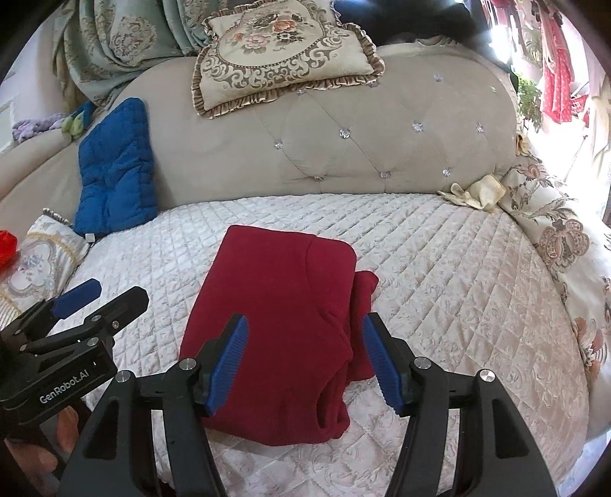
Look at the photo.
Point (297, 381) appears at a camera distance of 159 mm.
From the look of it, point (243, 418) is 140 mm from the camera.
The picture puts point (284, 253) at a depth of 283 mm.
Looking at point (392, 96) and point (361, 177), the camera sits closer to point (392, 96).
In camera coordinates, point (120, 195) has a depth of 571 mm.
